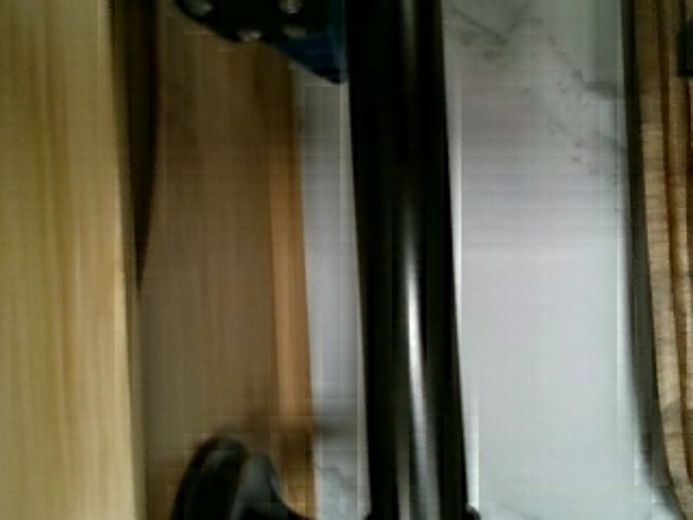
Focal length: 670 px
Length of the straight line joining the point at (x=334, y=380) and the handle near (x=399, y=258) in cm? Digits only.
10.0
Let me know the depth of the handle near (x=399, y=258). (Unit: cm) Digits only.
14.1
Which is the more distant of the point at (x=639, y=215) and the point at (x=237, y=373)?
point at (x=639, y=215)
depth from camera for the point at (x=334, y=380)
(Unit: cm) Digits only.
23.0
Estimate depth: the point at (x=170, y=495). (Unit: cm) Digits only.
13.2
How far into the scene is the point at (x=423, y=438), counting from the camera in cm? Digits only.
14.0
